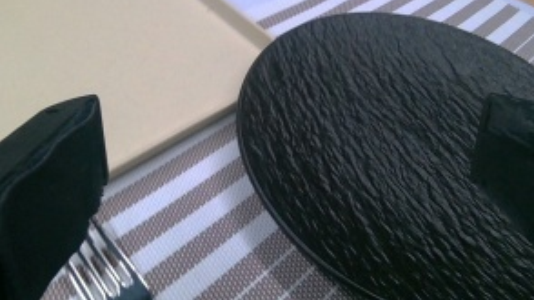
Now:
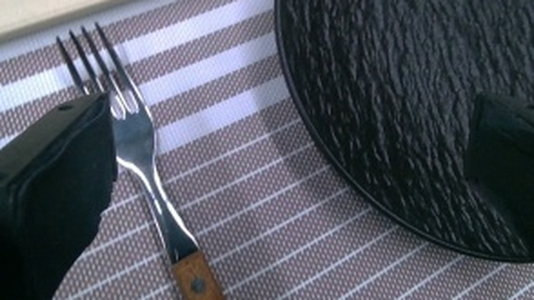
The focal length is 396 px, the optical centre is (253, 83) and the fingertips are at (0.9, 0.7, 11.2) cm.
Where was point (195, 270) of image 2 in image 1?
out of view
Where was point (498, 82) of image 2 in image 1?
[458, 162]
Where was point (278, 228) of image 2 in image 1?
out of view
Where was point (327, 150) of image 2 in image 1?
[325, 263]
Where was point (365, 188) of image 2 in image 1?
[375, 292]
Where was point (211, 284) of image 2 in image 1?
out of view
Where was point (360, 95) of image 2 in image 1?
[340, 206]
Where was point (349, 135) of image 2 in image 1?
[342, 244]
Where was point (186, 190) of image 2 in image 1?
out of view
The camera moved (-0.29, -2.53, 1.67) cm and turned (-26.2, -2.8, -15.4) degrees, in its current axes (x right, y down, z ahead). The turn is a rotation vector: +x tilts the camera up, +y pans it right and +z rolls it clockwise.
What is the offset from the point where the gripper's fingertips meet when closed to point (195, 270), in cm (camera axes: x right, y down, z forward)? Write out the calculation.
In image 1: out of view, so can't triangulate
Estimated depth ≈ 15.3 cm
Right of the camera = (x - centre x) * depth / focal length = (195 - 253) * 15.3 / 396 = -2.2 cm
Down from the camera = (y - centre y) * depth / focal length = (270 - 83) * 15.3 / 396 = 7.2 cm
From the fingertips = (right, down, depth) - fingertips = (-2.2, 7.2, 15.3) - (0.9, 0.7, 11.2) = (-3.1, 6.5, 4.1) cm
Between the fingers? no
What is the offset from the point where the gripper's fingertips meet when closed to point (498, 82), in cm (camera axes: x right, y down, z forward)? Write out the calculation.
In image 1: (458, 162)
Lens distortion: small
Without the rotation = (458, 162) rotated by (26.2, 2.8, 15.4) degrees = (475, 35)
Parallax in y = 35 - 82 = -47 px
Pixels from centre = 35 - 83 = -48 px
Depth = (focal length * move down - pixels from centre * move ahead) / parallax = (396 * (-2.53) - (-48) * 1.67) / (-47) = (-1001.88 - (-80.16)) / (-47) = -921.72 / (-47) = 19.6 cm
Right of the camera = (x - centre x) * depth / focal length = (498 - 253) * 19.6 / 396 = 12.1 cm
Down from the camera = (y - centre y) * depth / focal length = (82 - 83) * 19.6 / 396 = 0.0 cm
From the fingertips = (right, down, depth) - fingertips = (12.1, 0.0, 19.6) - (0.9, 0.7, 11.2) = (11.2, -0.7, 8.4) cm
Between the fingers? no
